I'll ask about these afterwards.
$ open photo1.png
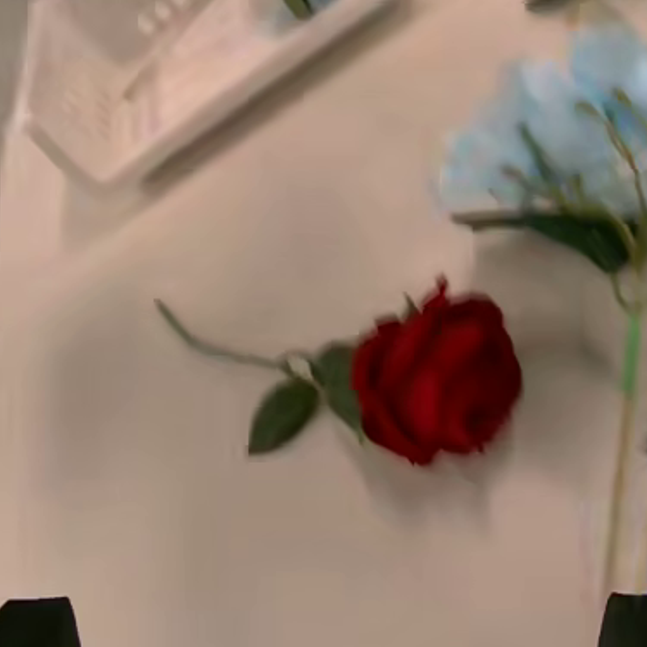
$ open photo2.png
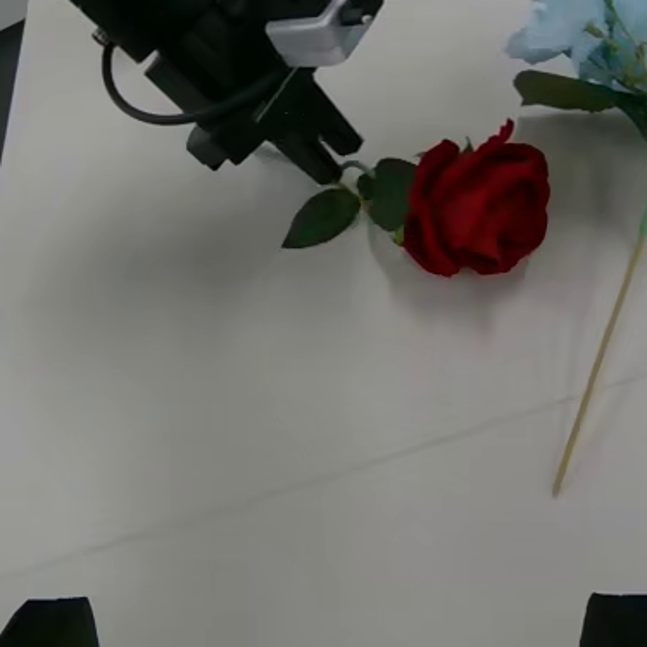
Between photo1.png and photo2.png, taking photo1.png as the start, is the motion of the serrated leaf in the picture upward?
yes

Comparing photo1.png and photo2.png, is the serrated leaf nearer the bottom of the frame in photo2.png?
no

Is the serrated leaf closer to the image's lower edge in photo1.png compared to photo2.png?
yes

